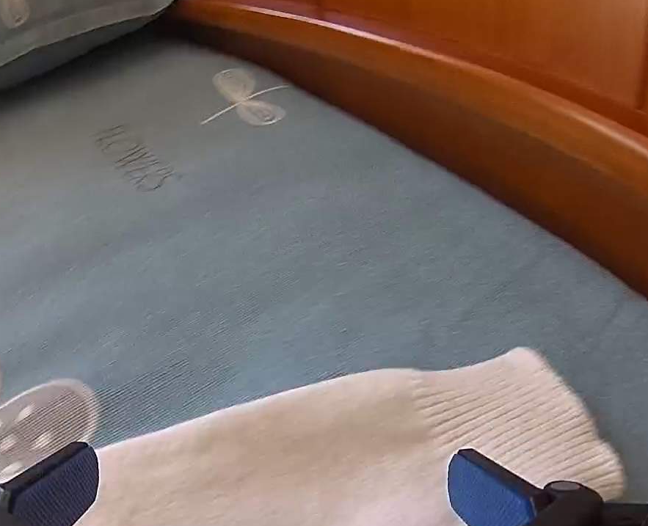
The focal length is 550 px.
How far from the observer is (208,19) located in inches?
19.45

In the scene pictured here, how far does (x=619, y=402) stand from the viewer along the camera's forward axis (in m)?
0.179

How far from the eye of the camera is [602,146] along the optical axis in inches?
8.52

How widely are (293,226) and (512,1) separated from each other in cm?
16.7

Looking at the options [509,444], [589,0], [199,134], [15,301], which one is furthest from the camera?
[199,134]

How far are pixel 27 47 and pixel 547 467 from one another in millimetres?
567

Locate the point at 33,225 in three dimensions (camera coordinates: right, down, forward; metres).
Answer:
(-0.180, -0.027, 0.308)

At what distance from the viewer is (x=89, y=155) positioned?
37.2cm

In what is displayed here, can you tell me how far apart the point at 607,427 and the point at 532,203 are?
0.455ft

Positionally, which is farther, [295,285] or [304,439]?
[295,285]

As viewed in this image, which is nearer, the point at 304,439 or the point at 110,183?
the point at 304,439

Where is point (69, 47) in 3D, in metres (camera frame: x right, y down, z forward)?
(-0.265, -0.239, 0.509)

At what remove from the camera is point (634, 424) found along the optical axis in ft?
0.558

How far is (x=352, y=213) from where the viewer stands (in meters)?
0.286

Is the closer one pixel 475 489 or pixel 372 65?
pixel 475 489

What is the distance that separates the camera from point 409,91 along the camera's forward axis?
31.8 centimetres

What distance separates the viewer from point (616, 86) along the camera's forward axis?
218 mm

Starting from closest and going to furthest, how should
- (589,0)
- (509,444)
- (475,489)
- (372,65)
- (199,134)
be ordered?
(475,489) < (509,444) < (589,0) < (372,65) < (199,134)

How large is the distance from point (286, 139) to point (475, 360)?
0.215m

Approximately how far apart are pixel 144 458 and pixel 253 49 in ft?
1.302

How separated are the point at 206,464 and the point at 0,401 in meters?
0.111

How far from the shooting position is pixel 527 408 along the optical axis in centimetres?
16.8

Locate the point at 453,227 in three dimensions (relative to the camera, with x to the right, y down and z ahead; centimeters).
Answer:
(6.5, -1.9, 27.1)
